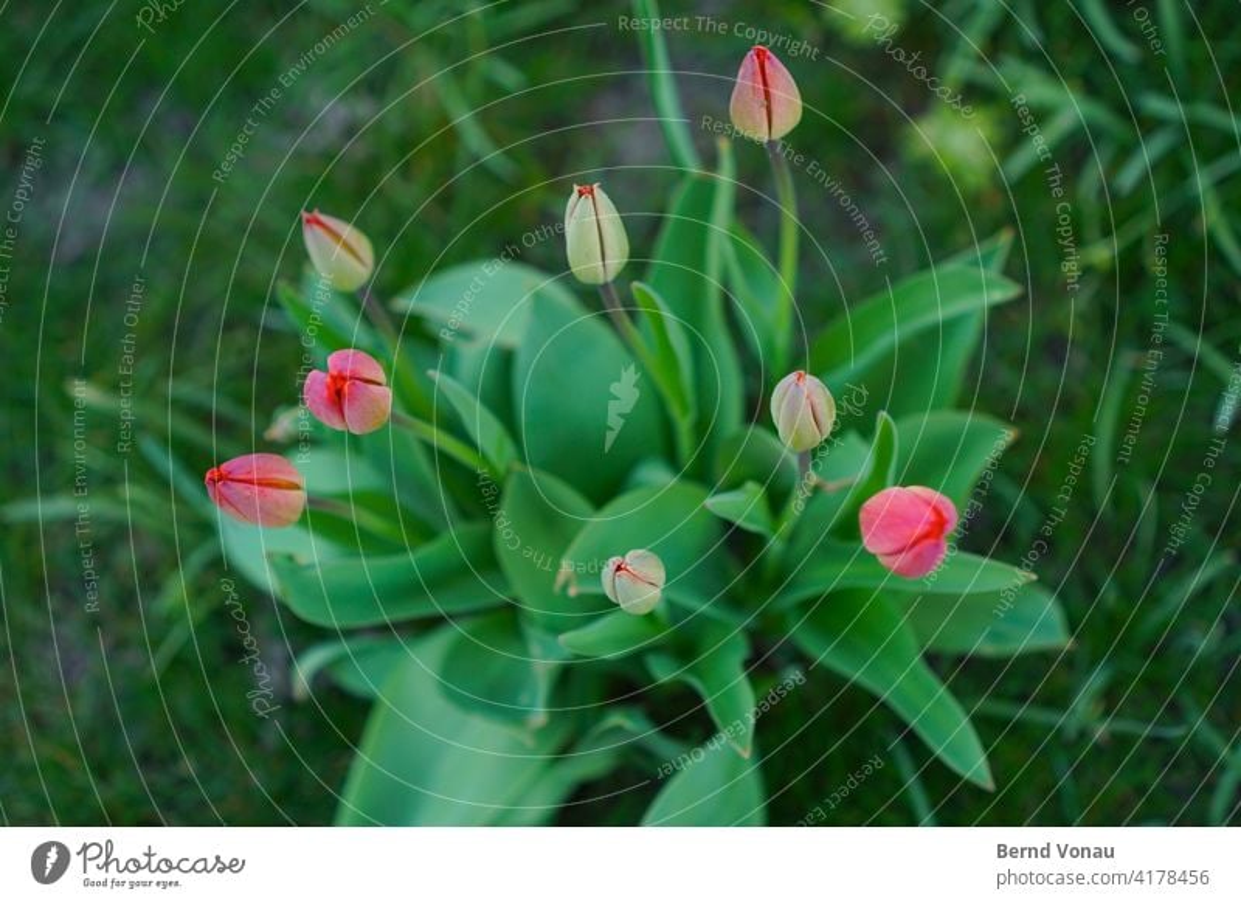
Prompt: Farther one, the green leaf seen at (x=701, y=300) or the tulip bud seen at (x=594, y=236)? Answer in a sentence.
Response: The more distant is the green leaf.

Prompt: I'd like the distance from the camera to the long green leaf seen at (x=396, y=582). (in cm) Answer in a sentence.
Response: I'd estimate 97.2 cm.

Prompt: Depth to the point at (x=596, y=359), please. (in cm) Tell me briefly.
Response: 100.4 cm.

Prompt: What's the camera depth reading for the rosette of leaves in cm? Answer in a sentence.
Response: Its depth is about 103.0 cm.

